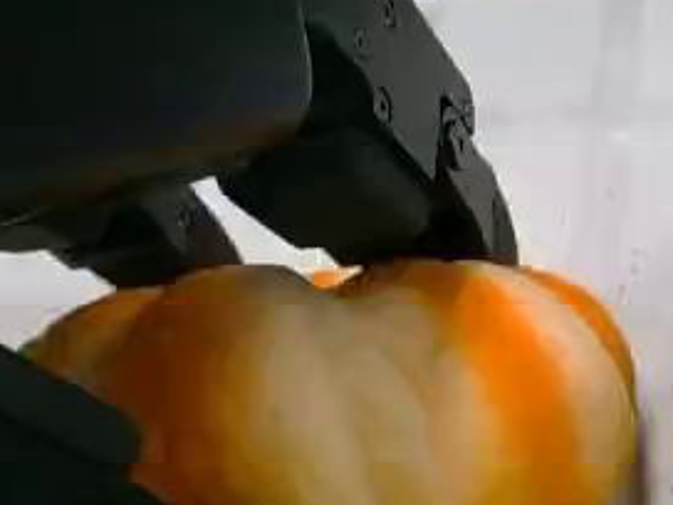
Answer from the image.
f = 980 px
From where this photo was taken, how far away is the bread @ [377, 422] (cm)? No need to be exact.
Answer:
Approximately 13cm
nearer the camera? pixel [604, 100] or pixel [214, 434]
Answer:
Pixel [214, 434]
What's the depth to pixel [53, 92] (cm)? No need to be exact.
Answer:
Approximately 7cm
Which has the larger depth value, pixel [82, 283] or pixel [265, 491]?
Answer:
Pixel [82, 283]
How much is the distance from pixel [612, 199] to the bread @ [377, 422] (cm)? No need to be exact.
Answer:
Approximately 13cm
Checking: how far is pixel [82, 283] from pixel [604, 100] (cm)? No need to be exact.
Answer:
Approximately 15cm
